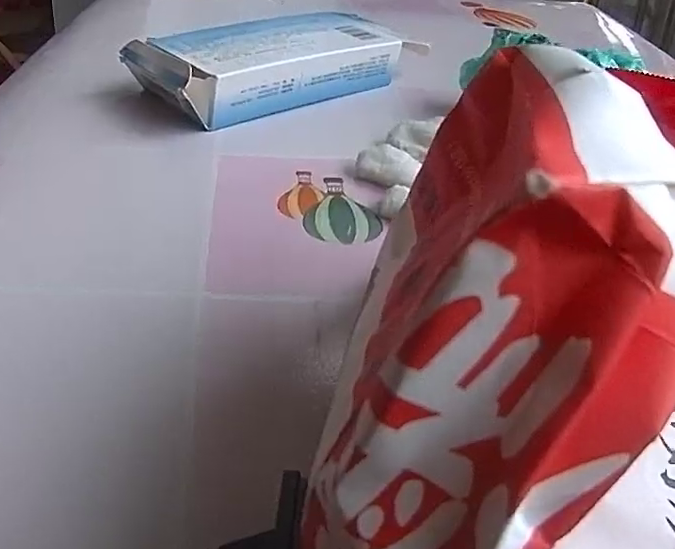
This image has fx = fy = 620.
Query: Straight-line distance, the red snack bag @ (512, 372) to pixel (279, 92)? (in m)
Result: Approximately 0.266m
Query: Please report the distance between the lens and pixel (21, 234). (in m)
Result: Approximately 0.211m
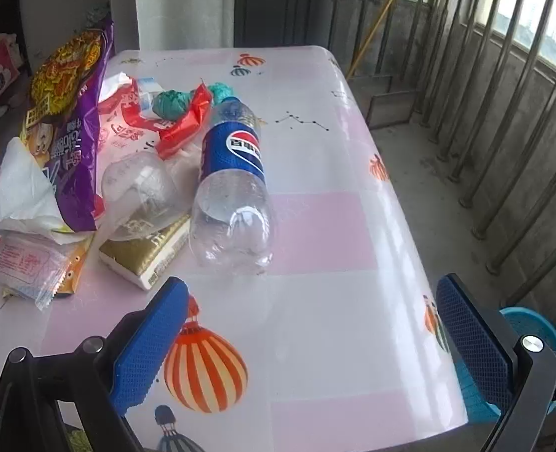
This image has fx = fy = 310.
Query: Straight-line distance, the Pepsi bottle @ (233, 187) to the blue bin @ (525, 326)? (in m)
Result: Approximately 0.664m
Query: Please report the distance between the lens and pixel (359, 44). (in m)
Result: Approximately 1.398m
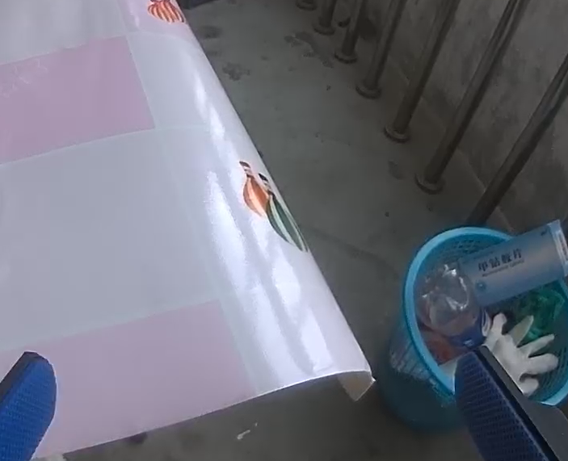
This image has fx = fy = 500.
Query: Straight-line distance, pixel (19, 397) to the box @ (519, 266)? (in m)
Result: Approximately 0.596m
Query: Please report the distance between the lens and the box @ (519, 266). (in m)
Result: Approximately 0.571m
